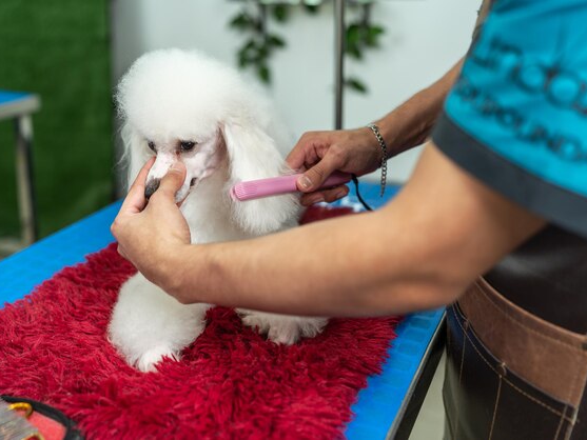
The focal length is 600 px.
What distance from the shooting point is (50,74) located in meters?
2.10

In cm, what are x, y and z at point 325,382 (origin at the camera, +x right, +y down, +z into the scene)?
(3, 18, 67)

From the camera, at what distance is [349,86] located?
6.75 ft

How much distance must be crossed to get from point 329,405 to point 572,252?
29 cm

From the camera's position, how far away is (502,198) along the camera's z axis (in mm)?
358

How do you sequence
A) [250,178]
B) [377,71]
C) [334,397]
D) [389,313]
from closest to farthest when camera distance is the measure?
[389,313] < [334,397] < [250,178] < [377,71]

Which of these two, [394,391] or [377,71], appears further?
[377,71]

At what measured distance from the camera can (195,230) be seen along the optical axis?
84cm

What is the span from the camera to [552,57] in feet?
1.14

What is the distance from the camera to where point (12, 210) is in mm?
2246

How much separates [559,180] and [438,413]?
558 mm

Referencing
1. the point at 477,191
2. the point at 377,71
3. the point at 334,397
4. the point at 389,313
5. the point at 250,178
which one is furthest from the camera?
the point at 377,71

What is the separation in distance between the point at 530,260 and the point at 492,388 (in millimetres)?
171

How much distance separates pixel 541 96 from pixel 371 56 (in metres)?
1.73

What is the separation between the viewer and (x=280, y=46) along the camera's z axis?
213cm

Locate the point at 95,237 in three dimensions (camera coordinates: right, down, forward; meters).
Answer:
(-0.37, 0.03, 1.11)

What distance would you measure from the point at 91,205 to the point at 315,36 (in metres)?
1.06

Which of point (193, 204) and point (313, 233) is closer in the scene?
point (313, 233)

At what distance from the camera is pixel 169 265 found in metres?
0.53

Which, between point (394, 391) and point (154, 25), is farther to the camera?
point (154, 25)

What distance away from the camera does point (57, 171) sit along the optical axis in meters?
2.19

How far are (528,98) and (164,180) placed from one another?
46cm

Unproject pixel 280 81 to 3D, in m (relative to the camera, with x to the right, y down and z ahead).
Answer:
(-0.05, -0.50, 2.17)
